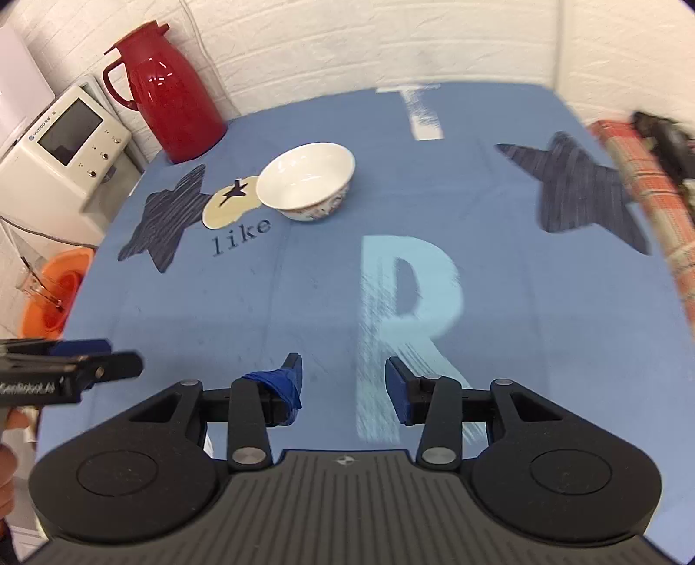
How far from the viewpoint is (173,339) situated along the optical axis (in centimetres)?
32.4

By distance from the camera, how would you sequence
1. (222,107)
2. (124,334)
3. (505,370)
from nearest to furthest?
(505,370)
(124,334)
(222,107)

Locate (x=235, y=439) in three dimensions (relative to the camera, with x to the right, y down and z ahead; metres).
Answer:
(-0.024, 0.033, 0.061)

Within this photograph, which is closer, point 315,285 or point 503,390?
point 503,390

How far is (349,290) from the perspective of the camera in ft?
1.009

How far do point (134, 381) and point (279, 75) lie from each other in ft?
1.851

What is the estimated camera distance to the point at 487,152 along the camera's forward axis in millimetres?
371

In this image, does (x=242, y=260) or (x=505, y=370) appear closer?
(x=505, y=370)

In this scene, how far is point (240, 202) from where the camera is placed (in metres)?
0.421

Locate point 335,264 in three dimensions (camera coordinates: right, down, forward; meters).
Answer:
(-0.011, -0.018, 0.327)

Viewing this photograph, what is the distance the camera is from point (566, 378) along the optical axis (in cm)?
21.5

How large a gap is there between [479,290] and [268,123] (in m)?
0.478

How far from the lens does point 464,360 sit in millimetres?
248

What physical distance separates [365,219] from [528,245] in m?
0.176

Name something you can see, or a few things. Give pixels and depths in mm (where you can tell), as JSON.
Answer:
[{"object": "orange basin", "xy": [38, 317]}, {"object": "red thermos jug", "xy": [170, 91], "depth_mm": 440}, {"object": "white appliance", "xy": [57, 152]}]

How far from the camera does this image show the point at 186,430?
62 millimetres

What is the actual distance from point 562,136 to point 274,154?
0.442 m

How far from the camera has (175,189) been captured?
1.614 feet
